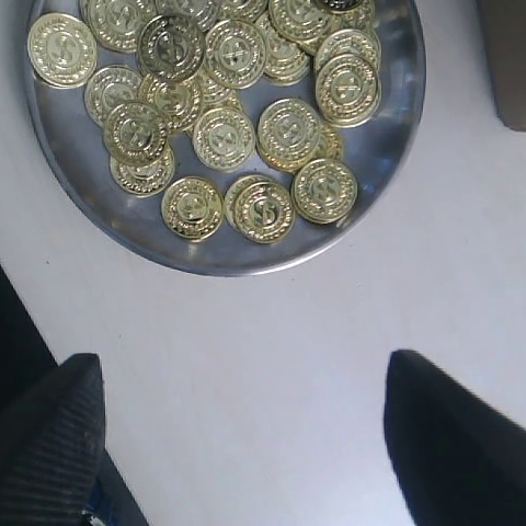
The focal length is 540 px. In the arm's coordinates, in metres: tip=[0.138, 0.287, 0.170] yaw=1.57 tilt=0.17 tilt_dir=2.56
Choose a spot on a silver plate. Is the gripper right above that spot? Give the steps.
Silver plate: pixel (221, 262)
Going straight down, the gripper lands at: (207, 232)
Gap right in the image ≈ 0.008 m
Gap up in the image ≈ -0.016 m
Image right, in the arm's axes = (cos(yaw), sin(yaw)) = (cos(1.57), sin(1.57)) = (0.001, 1.000)
Image up, in the arm's axes = (-sin(yaw), cos(yaw)) = (-1.000, 0.001)
Move = gap right · image right + gap up · image up = 0.008 · (0.001, 1.000) + (-0.016) · (-1.000, 0.001) = (0.016, 0.008) m
Goal = tip + move = (0.138, 0.287) + (0.016, 0.008) = (0.154, 0.295) m
Length of the move = √(0.016² + 0.008²) = 0.018 m
Lined up (within 0.02 m)? 0.018 < 0.02, so yes
